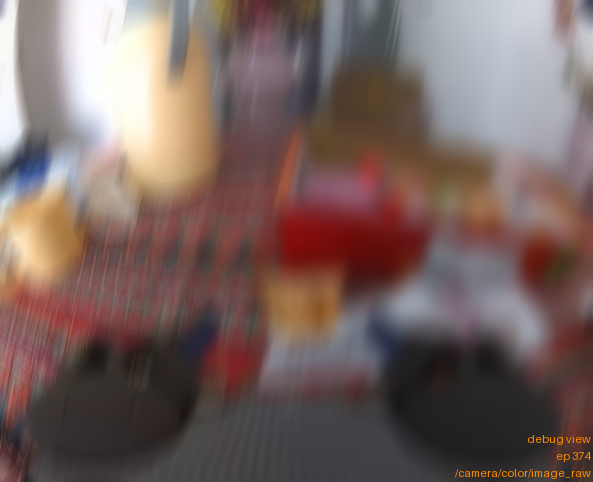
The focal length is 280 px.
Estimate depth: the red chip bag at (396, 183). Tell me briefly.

26.7 centimeters.

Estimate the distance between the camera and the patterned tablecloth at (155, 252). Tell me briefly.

24.5 centimeters, roughly.

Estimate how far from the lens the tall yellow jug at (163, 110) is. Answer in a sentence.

The tall yellow jug at (163, 110) sits about 26.4 centimeters away.

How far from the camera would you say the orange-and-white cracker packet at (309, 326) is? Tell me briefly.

16.9 centimeters.

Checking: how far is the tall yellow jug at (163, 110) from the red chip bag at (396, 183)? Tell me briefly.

Just about 27.1 centimeters.

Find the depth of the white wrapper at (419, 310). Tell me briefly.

About 15.8 centimeters.

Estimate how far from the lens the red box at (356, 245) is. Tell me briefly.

18.7 centimeters, roughly.

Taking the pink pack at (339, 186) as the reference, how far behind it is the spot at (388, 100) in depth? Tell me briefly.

Looks like 74.6 centimeters.

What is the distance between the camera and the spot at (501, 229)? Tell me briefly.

16.3 centimeters or so.

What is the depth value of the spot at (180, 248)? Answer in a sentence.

I'd estimate 25.1 centimeters.

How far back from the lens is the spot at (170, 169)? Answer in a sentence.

I'd estimate 30.9 centimeters.

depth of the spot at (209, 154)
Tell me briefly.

Somewhere near 34.5 centimeters.

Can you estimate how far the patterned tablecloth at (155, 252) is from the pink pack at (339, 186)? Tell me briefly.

Around 18.6 centimeters, point to point.

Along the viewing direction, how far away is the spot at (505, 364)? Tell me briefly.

Estimated at 6.5 centimeters.

